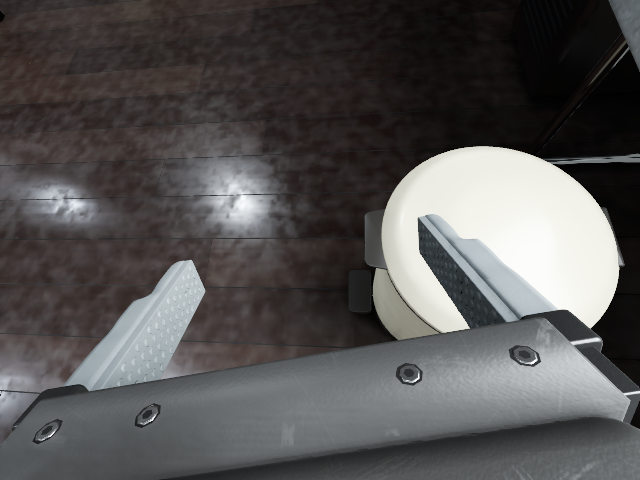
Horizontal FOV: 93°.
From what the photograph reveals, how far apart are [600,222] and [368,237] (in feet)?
0.80

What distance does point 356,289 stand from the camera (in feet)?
2.16

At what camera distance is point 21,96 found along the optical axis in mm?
1089

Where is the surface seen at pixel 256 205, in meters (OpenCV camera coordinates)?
(-0.169, -0.092, 0.813)

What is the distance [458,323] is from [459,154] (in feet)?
0.66

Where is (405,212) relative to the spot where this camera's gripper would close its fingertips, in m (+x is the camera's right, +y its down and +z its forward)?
(0.106, -0.040, 0.201)

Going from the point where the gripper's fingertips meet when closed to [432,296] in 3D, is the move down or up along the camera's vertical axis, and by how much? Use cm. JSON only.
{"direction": "down", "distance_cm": 5.1}

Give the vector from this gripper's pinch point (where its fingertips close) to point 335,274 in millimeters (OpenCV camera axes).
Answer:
(43, 74, 568)

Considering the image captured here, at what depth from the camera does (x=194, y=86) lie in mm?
1002

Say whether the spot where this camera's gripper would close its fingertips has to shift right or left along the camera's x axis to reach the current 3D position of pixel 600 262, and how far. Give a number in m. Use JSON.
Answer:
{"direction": "right", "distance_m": 0.289}

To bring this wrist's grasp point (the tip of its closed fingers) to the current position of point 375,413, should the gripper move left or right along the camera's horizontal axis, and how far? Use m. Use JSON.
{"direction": "right", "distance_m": 0.016}

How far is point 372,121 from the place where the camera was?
2.840ft

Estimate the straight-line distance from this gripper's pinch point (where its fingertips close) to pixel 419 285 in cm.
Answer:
20.9

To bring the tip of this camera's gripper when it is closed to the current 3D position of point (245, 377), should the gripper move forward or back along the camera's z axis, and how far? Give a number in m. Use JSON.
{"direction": "back", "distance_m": 0.090}

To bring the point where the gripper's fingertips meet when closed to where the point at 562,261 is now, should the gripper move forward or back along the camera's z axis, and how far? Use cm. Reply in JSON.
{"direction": "forward", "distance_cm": 15.1}

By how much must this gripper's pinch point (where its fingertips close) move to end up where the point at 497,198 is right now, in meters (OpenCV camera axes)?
(0.199, -0.053, 0.179)

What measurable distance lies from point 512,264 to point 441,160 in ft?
0.48

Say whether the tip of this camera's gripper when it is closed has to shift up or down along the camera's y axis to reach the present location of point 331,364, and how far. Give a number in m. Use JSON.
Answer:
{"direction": "down", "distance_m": 0.017}

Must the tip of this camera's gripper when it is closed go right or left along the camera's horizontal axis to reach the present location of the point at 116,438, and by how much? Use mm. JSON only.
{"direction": "left", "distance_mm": 30}

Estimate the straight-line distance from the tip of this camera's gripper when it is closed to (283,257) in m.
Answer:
0.61
